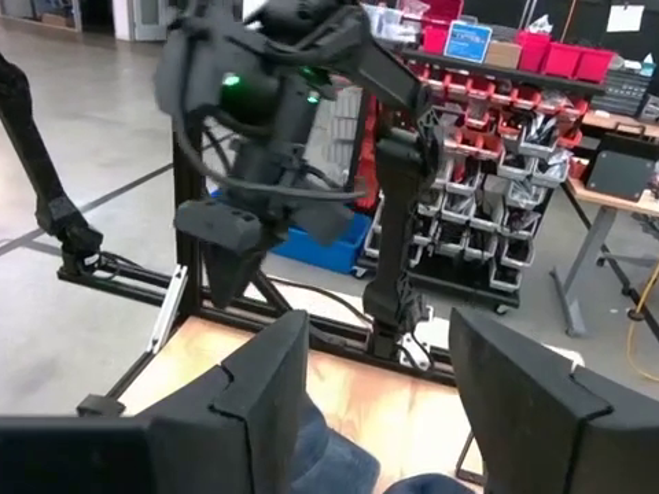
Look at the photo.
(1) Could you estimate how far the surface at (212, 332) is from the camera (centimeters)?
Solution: 81.1 cm
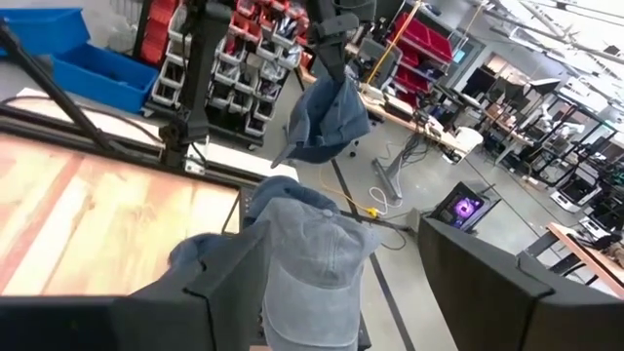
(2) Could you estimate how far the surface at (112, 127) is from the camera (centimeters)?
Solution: 79.7 cm
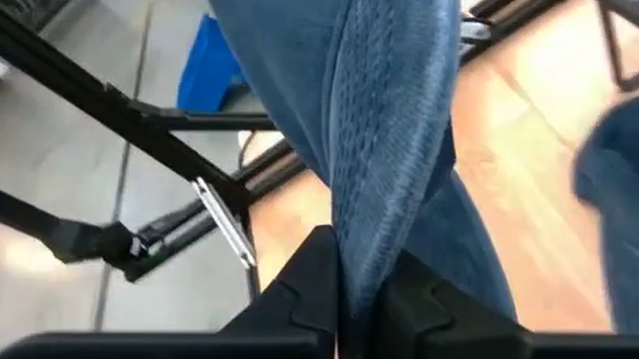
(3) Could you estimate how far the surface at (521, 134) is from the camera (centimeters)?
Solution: 51.3 cm
